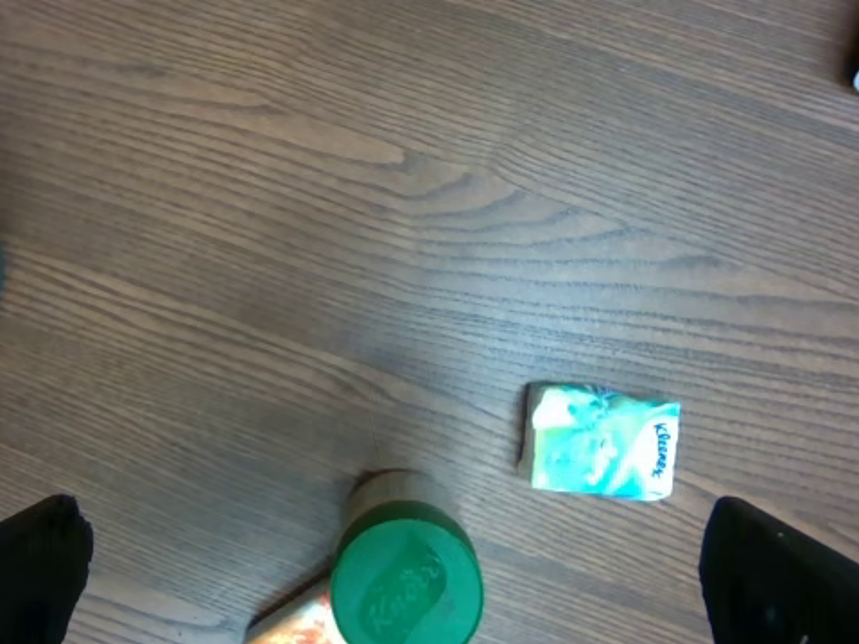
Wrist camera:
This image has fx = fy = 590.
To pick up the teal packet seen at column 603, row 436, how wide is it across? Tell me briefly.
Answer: Approximately 52 millimetres.
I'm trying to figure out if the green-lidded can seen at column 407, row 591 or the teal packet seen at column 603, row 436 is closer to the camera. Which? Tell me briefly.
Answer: The green-lidded can.
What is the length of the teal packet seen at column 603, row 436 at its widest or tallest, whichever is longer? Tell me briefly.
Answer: It comes to about 74 millimetres.
